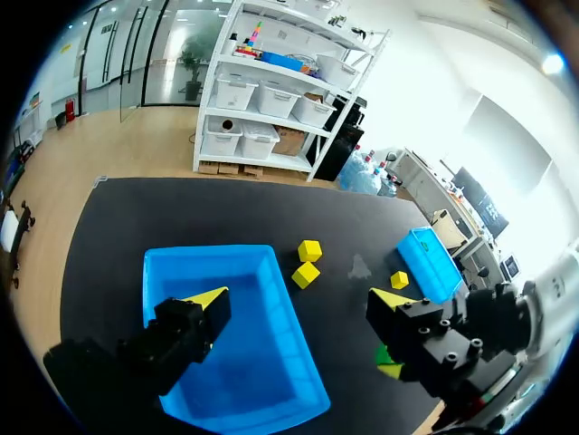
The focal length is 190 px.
<question>From this vantage point, how far off is the spot at (185, 282)?
(A) 0.15 metres
(B) 0.23 metres</question>
<answer>B</answer>
<question>Measure the spot at (251, 359) to the spot at (434, 165), straight line.
(A) 3.92 metres
(B) 2.39 metres
(C) 6.43 metres</question>
<answer>A</answer>
<question>Note to self: check how much farther the spot at (434, 165) is from the camera than the spot at (263, 185).
(A) 2.37 metres
(B) 5.18 metres</question>
<answer>A</answer>
<question>the depth at the spot at (440, 191)?
(A) 2.46 metres
(B) 1.23 metres
(C) 0.62 metres
(D) 0.31 metres</question>
<answer>A</answer>
<question>Which of the two, the spot at (218, 159) or the spot at (403, 108), is further from the camera?
(A) the spot at (218, 159)
(B) the spot at (403, 108)</question>
<answer>B</answer>
<question>What's the 3D distance the spot at (403, 108) to the spot at (218, 159)?
(A) 1.58 metres
(B) 2.61 metres</question>
<answer>B</answer>
